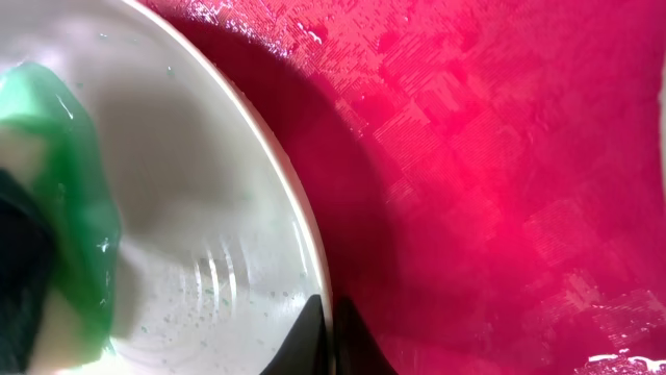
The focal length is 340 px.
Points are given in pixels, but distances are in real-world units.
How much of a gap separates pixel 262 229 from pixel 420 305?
0.160 feet

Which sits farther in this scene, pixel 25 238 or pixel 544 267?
pixel 25 238

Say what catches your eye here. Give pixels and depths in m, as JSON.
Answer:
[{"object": "tray", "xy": [500, 156], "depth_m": 0.078}]

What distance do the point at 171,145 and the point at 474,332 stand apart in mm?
100

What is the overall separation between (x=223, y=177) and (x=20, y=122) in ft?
0.265

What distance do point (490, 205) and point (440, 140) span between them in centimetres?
2.0

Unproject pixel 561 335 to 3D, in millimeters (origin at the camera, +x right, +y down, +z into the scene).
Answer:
(56, 37, 82)

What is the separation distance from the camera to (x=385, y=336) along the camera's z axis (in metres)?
0.098

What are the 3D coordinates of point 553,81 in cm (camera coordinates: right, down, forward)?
(4.7, -2.2, 7.1)

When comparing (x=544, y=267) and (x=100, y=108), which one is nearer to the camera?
(x=544, y=267)

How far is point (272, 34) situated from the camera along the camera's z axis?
9.0 centimetres

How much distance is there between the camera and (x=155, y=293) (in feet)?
0.383

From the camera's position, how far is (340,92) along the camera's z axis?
0.286ft

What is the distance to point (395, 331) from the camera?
0.318 feet

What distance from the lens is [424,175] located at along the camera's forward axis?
0.085 metres

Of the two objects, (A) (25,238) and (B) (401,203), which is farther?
(A) (25,238)

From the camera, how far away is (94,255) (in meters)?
0.122

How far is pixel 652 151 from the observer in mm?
68
